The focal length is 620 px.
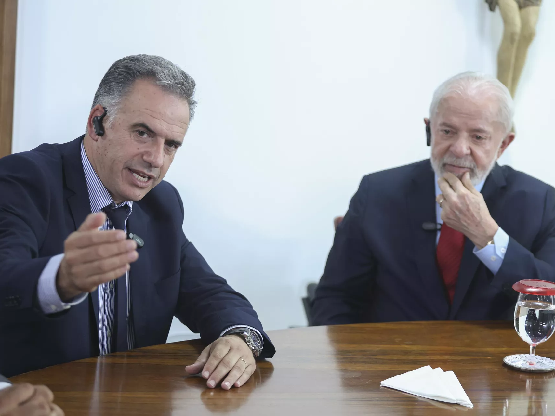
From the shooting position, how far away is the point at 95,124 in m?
1.67

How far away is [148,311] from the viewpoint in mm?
1716

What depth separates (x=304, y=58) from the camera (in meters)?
3.31

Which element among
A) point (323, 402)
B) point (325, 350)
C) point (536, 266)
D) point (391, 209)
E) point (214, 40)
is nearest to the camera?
point (323, 402)

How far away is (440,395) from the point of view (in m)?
1.25

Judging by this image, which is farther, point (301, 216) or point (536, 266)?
point (301, 216)

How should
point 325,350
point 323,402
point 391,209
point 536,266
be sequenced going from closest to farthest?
1. point 323,402
2. point 325,350
3. point 536,266
4. point 391,209

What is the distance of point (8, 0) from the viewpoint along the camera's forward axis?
2782 mm

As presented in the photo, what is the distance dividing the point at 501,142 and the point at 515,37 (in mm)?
1316

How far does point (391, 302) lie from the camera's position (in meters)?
2.28

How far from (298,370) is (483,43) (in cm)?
272

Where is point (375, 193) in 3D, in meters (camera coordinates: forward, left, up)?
(2.44, -0.38, 0.06)

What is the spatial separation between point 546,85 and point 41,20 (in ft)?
9.01

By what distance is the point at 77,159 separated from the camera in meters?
1.67

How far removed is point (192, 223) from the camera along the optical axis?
3.24 meters

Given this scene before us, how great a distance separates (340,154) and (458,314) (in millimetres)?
1463

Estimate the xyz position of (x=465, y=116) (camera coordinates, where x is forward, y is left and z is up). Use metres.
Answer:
(2.26, -0.68, 0.33)

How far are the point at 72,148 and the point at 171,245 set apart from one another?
0.38m

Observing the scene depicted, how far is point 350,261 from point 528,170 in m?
1.81

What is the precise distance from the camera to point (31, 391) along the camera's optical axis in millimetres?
838

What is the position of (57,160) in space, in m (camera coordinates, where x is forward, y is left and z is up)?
(1.64, 0.58, 0.12)

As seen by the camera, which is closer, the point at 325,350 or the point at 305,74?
the point at 325,350

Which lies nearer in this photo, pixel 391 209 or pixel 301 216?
pixel 391 209
